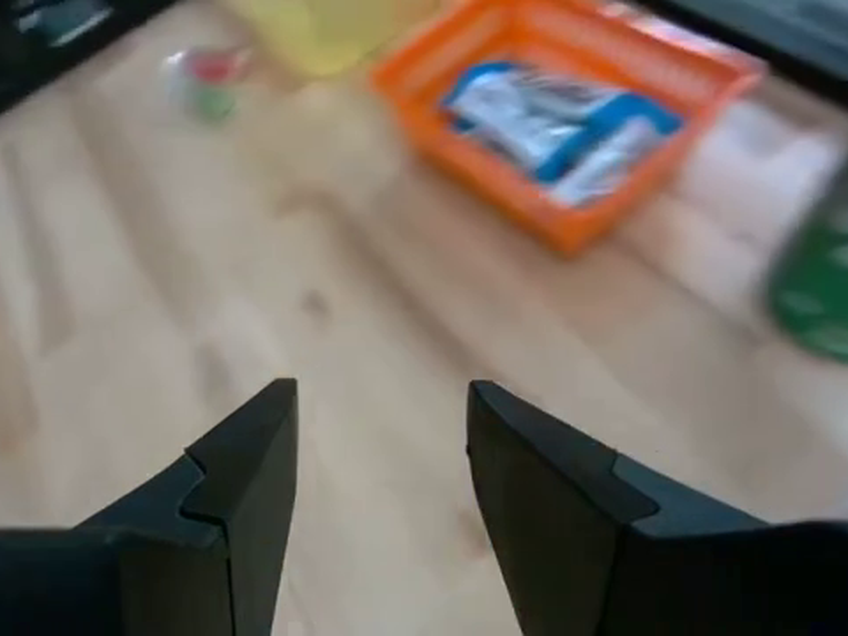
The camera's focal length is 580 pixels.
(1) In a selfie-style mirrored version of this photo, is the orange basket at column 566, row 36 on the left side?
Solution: yes
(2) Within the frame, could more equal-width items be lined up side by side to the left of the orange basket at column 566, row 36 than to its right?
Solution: yes
